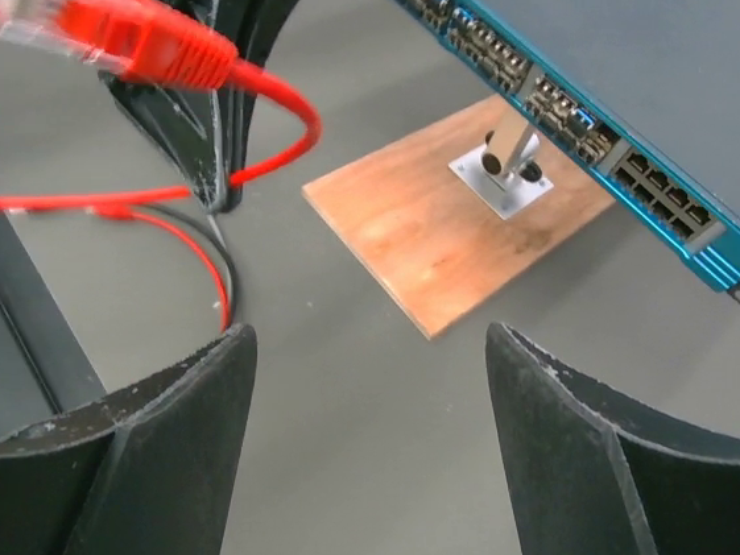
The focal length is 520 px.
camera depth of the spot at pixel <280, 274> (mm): 534
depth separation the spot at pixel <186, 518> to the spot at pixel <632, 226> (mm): 551
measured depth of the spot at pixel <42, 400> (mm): 438
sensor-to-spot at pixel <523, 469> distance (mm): 112
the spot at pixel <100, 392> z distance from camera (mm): 455
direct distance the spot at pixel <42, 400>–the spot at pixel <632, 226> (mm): 665
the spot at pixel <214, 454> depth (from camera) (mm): 111
